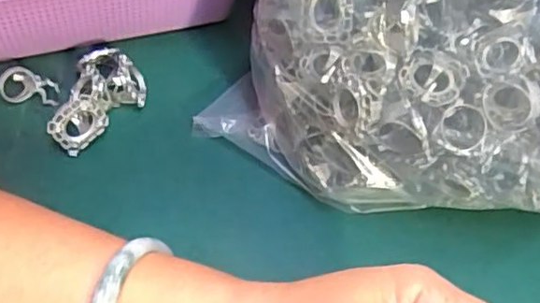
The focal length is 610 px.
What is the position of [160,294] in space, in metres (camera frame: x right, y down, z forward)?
(-0.043, 0.056, 0.237)

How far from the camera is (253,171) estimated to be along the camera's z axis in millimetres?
367

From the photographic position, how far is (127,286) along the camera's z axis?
239 millimetres

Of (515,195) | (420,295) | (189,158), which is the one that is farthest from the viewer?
(189,158)

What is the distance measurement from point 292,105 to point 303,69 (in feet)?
0.081

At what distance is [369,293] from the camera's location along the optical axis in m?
0.219

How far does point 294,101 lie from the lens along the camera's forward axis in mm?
326

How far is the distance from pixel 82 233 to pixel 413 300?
141 mm

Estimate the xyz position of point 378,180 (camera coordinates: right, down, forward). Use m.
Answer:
(0.057, 0.015, 0.323)

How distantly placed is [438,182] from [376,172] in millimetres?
32

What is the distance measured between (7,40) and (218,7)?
0.138 m

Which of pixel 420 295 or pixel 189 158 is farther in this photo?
pixel 189 158

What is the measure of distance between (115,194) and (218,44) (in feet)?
0.438

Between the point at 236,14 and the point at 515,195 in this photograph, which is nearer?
the point at 515,195

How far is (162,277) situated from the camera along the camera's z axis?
0.798 feet

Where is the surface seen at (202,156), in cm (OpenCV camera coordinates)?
(-4.1, 0.3, 37.2)

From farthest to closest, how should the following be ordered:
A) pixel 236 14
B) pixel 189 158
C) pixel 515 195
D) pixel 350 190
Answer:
1. pixel 236 14
2. pixel 189 158
3. pixel 350 190
4. pixel 515 195

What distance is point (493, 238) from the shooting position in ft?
1.148

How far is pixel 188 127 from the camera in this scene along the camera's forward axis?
1.251ft

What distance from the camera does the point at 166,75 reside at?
406 millimetres

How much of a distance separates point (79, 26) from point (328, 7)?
163mm

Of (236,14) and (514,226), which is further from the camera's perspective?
(236,14)

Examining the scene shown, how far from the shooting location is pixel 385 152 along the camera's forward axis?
1.020 feet
